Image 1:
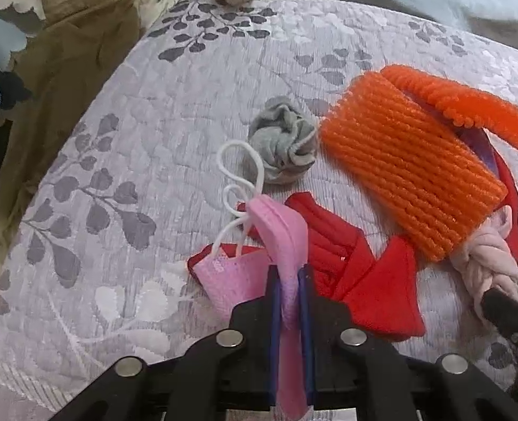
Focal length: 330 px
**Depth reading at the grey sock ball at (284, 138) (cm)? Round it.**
Approx. 20 cm.

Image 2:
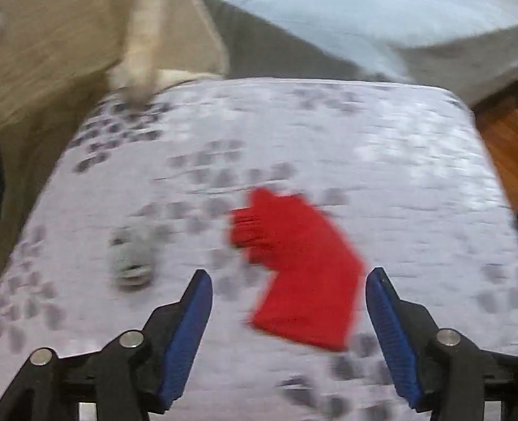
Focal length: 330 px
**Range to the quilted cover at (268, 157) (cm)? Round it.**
Approx. 36 cm.

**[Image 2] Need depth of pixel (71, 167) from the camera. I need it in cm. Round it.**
Approx. 39 cm.

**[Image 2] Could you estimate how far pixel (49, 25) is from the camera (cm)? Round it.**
Approx. 36 cm.

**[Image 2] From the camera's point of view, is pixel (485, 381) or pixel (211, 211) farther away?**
Pixel (211, 211).

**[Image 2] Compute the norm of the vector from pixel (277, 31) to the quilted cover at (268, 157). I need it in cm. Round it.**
Approx. 59 cm.

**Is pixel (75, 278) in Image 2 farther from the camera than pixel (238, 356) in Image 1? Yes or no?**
Yes.

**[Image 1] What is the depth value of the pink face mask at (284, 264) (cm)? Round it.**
Approx. 12 cm.

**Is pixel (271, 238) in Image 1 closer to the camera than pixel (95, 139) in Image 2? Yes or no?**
Yes.

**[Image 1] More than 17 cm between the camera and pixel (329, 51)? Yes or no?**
Yes.

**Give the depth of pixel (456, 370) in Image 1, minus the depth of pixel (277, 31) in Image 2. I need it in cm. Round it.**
-72 cm.

